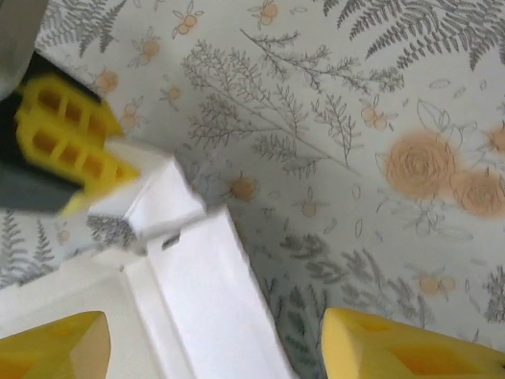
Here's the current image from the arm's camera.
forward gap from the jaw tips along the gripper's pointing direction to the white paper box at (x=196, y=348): 10.9 cm
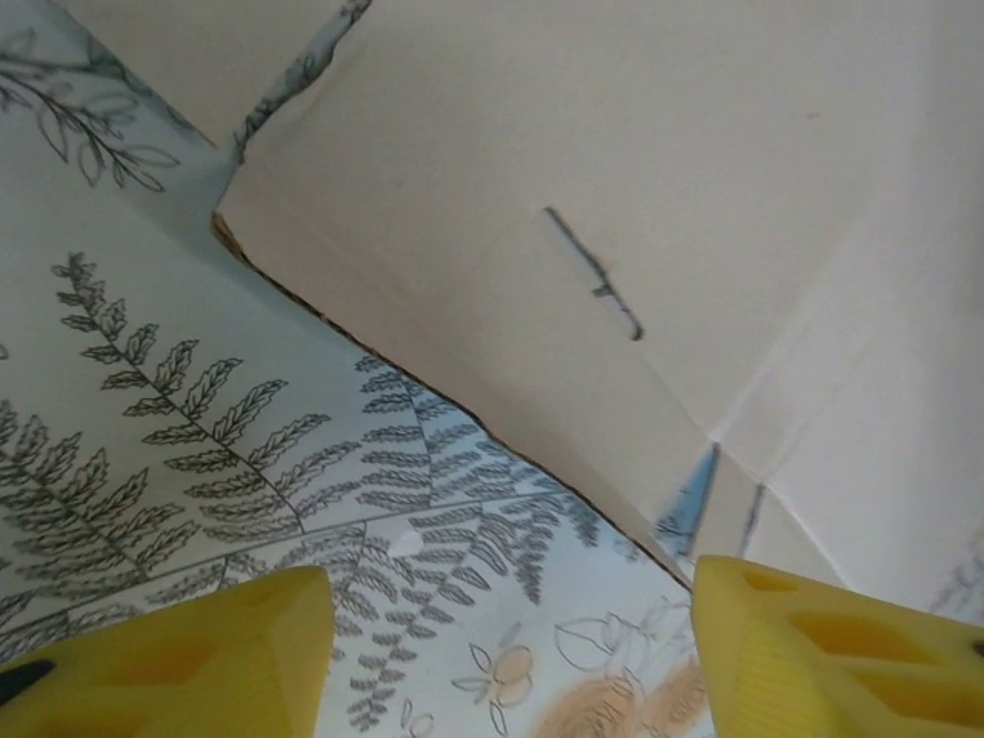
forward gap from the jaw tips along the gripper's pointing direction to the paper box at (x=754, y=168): 8.1 cm
